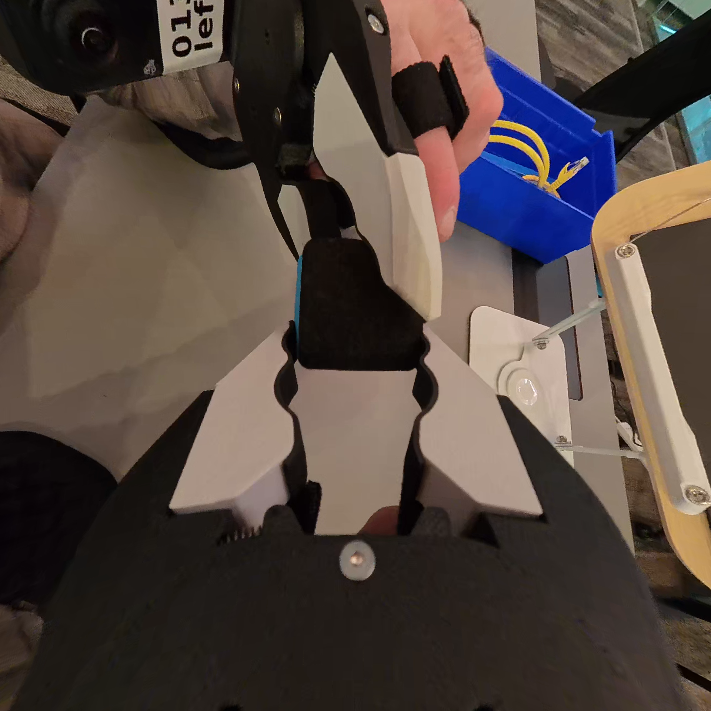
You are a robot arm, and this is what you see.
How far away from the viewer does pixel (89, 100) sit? Roughly 0.324 m.
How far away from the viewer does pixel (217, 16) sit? Roughly 0.121 m.
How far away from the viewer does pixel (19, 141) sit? Roughly 0.302 m.
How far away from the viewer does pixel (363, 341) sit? Roughly 0.116 m.
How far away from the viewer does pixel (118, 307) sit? Roughly 0.282 m.
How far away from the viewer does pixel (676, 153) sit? Roughly 2.558 m.
